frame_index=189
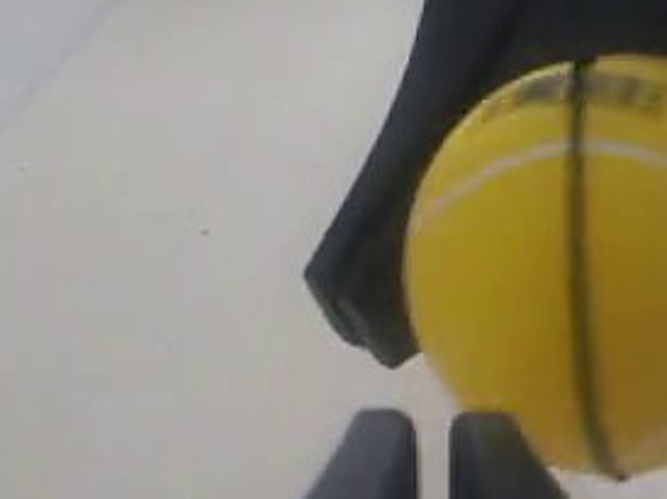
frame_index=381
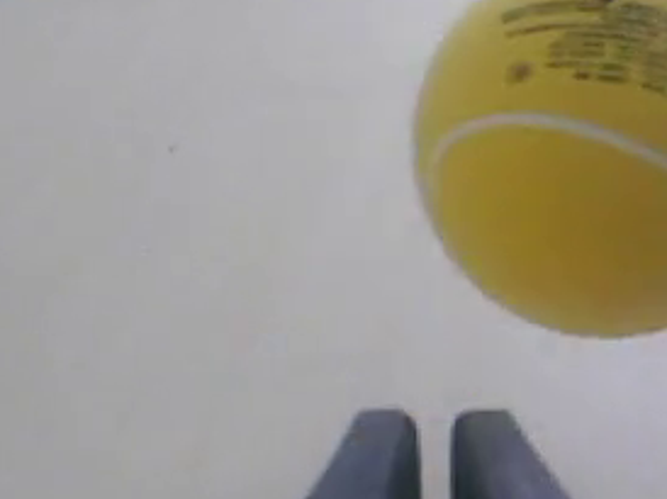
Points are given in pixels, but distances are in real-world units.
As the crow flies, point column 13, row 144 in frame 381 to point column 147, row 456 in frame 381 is 9.1 in.
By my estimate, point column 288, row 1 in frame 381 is 25.8 in from the camera.
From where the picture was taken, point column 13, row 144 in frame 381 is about 22.5 in away.
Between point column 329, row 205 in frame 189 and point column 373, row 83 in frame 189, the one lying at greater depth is point column 373, row 83 in frame 189.
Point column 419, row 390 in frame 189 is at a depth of 16.6 in.
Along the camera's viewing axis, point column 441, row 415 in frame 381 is 15.0 in out.
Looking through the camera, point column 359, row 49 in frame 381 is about 23.5 in away.
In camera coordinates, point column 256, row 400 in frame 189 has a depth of 17.5 in.
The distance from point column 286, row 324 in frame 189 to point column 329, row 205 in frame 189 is 3.2 in.
